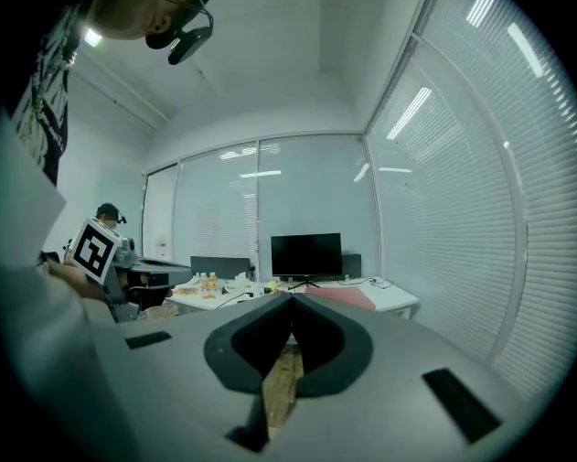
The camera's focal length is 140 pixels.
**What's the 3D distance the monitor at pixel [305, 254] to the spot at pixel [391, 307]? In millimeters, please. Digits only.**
751

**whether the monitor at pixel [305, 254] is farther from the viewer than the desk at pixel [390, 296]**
Yes

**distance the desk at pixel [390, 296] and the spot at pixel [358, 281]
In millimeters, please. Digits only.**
381

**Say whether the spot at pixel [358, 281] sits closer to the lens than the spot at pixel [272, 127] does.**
Yes

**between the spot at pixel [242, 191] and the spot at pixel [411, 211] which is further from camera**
spot at pixel [242, 191]

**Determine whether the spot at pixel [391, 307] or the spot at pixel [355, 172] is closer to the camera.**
spot at pixel [391, 307]

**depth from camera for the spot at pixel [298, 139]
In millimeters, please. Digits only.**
1381

